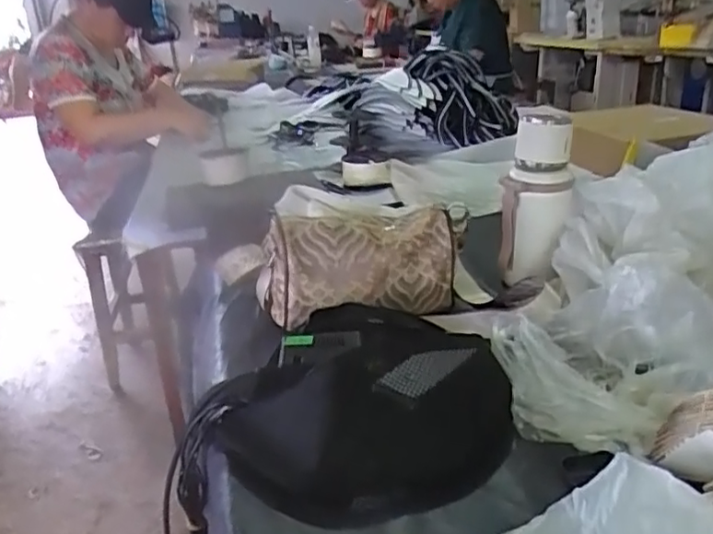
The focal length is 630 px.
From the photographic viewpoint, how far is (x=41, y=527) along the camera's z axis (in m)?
1.482

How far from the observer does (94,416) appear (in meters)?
1.823

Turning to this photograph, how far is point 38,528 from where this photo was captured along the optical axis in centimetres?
147.8

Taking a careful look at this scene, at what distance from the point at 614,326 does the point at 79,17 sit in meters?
1.745

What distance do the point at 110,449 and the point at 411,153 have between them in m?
1.102

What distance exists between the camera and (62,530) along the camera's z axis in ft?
4.816

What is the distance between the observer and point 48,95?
1.677 metres

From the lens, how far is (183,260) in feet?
3.533

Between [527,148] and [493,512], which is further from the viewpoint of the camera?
[527,148]

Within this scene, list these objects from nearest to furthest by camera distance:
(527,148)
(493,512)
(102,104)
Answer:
(493,512)
(527,148)
(102,104)

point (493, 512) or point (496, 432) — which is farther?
point (496, 432)

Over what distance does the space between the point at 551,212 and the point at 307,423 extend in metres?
0.459

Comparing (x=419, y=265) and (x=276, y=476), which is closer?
(x=276, y=476)

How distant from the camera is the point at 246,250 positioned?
76.5 centimetres

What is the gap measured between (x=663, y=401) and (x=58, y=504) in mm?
1480

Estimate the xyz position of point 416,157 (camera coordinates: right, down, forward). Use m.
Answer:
(0.129, -0.234, 1.345)

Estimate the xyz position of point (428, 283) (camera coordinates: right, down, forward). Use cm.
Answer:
(8.8, 2.0, 76.6)

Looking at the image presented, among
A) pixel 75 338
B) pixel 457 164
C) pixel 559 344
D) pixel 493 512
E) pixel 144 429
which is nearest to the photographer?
pixel 493 512

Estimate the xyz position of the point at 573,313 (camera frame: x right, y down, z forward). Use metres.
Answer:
(0.220, 0.047, 0.638)

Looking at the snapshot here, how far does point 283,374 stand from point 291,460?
8.0 centimetres

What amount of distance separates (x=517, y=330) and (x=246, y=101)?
194.1cm

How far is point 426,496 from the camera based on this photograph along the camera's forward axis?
516mm

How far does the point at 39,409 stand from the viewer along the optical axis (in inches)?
75.48
